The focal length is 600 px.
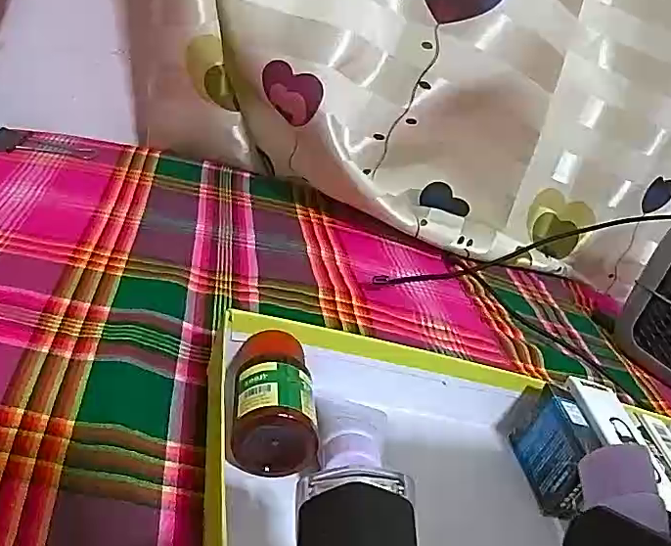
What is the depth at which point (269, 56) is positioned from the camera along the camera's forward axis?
1.312 feet

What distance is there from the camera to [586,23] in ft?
1.508

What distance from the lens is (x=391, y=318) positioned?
359 millimetres

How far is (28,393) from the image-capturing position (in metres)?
0.207

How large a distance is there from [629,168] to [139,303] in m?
0.455

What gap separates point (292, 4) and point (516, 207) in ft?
0.891

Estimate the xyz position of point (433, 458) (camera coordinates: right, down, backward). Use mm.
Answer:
(43, 81, -252)

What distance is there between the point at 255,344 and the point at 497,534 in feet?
0.411

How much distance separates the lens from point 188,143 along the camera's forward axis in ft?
1.563

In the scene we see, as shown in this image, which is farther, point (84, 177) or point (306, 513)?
point (84, 177)

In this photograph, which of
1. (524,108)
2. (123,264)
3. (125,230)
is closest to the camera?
(123,264)

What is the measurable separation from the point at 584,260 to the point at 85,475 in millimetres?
520

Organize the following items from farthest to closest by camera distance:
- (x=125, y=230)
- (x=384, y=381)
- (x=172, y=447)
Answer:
(x=125, y=230), (x=384, y=381), (x=172, y=447)

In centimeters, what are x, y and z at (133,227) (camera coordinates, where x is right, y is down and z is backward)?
(-12.3, -3.2, -35.7)

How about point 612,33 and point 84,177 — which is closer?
point 84,177

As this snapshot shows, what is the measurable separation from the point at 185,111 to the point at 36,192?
0.447 ft

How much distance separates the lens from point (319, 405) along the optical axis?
251 millimetres

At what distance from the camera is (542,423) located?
26.3cm

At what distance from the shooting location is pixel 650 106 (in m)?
0.485

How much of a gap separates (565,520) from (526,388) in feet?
0.226

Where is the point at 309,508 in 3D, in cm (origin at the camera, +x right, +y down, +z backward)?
(-0.6, 4.8, -11.6)

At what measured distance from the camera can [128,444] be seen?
20.4 cm
